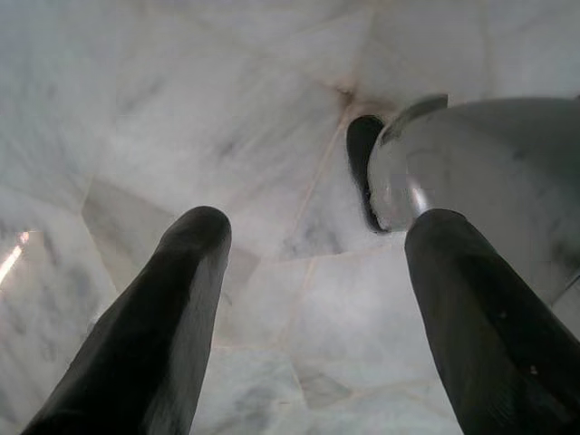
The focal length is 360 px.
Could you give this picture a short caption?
Gripper over a stone surface

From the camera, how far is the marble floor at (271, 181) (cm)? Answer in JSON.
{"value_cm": 59.9}

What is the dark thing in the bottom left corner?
A black gripper finger

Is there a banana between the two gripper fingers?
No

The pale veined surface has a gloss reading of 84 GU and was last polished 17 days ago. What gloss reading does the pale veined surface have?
84 GU

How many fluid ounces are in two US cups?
16 fluid ounces

